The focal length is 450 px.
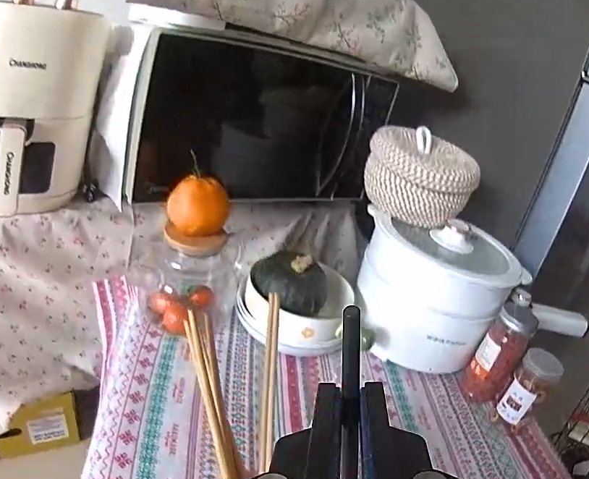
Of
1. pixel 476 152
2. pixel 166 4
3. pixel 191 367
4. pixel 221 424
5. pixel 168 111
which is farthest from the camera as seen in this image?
pixel 476 152

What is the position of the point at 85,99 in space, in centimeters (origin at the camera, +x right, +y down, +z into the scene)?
(-31.2, -21.0, 58.4)

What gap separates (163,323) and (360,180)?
18.61 inches

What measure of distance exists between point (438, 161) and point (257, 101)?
0.283m

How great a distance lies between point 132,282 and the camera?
68.5cm

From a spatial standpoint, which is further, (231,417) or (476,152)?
(476,152)

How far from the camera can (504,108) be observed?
0.798 m

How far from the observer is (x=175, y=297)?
0.586 meters

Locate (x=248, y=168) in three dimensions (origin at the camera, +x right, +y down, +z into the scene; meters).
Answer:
(-0.075, -0.115, 0.711)

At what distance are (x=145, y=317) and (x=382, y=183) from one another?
1.266 ft

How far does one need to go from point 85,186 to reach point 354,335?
64.1cm

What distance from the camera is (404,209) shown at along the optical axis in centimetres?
62.9

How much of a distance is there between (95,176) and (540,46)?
2.747ft

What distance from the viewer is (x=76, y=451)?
678 millimetres

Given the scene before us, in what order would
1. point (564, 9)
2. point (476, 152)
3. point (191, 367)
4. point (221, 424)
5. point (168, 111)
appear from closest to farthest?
point (221, 424), point (191, 367), point (168, 111), point (564, 9), point (476, 152)

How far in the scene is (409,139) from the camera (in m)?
0.658

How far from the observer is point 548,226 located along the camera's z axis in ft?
2.432

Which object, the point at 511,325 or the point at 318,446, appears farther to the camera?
the point at 511,325

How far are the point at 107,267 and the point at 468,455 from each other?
604 mm

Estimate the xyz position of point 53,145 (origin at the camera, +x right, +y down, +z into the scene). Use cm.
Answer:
(-34.5, -13.8, 55.7)

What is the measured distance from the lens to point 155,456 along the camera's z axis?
0.395 metres

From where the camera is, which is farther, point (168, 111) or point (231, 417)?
point (168, 111)

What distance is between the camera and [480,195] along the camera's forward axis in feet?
2.823
